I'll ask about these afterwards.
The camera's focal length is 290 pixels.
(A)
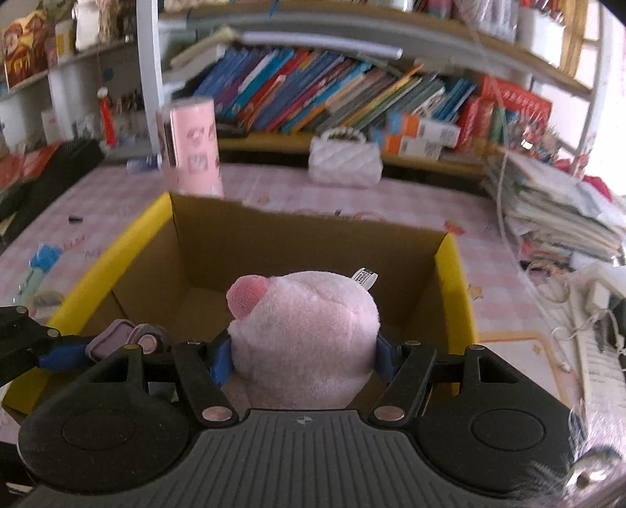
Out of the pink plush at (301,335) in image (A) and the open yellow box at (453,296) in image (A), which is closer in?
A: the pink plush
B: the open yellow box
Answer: A
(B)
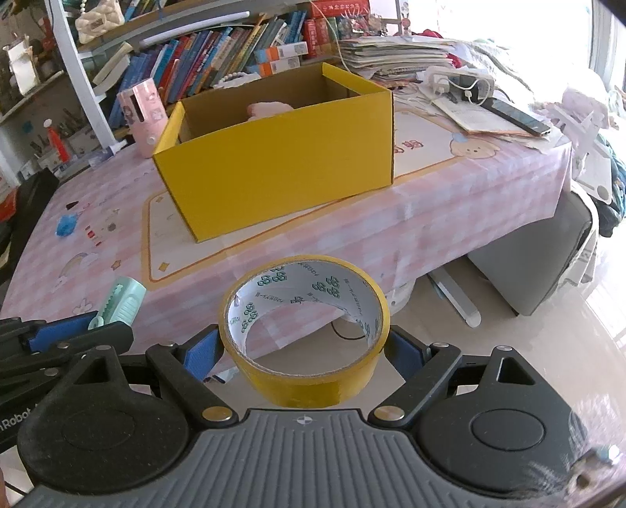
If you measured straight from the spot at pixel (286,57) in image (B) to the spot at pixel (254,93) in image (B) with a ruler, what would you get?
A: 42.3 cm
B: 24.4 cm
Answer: A
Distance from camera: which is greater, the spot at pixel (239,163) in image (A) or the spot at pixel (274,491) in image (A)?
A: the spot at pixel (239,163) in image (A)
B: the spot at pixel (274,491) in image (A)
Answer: A
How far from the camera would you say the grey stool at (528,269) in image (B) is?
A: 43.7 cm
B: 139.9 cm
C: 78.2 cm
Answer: C
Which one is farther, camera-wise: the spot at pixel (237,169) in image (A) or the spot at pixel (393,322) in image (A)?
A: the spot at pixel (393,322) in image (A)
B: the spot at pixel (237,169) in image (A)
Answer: B
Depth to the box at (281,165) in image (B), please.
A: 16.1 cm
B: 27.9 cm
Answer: B
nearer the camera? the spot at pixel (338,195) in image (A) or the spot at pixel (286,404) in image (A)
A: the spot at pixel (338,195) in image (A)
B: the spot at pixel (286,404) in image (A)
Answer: B
